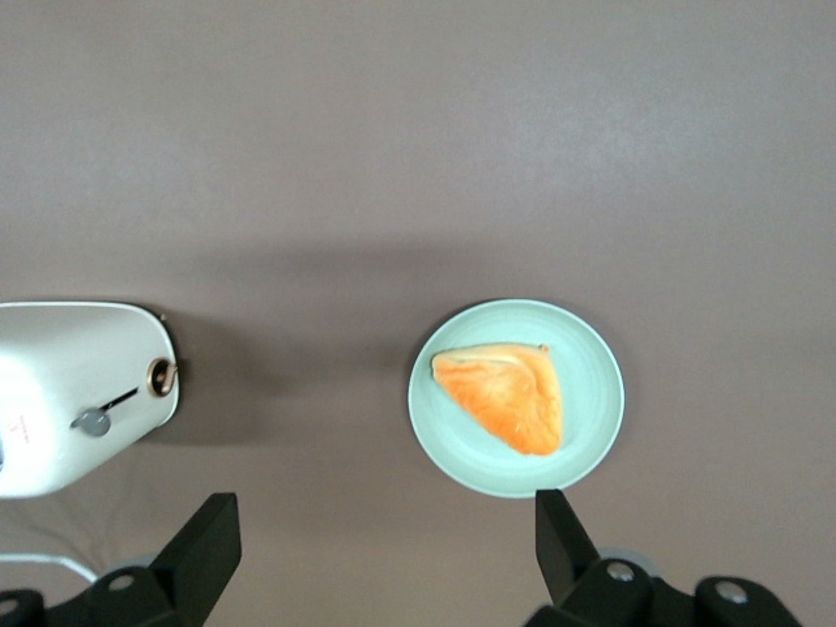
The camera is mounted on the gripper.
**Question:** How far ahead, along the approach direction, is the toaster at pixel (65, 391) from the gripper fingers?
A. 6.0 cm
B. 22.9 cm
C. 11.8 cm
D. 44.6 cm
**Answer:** B

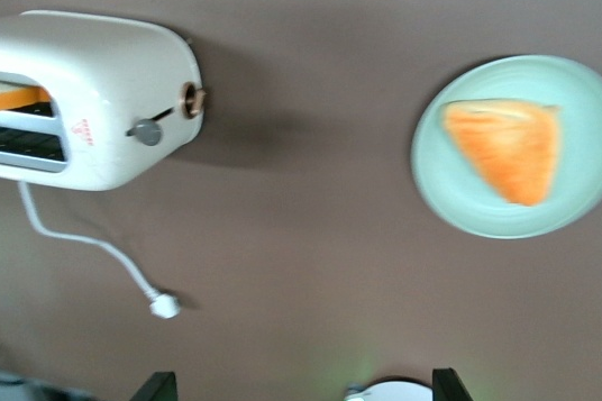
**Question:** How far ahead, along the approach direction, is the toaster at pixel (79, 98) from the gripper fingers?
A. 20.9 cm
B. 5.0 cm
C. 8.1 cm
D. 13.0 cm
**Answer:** A

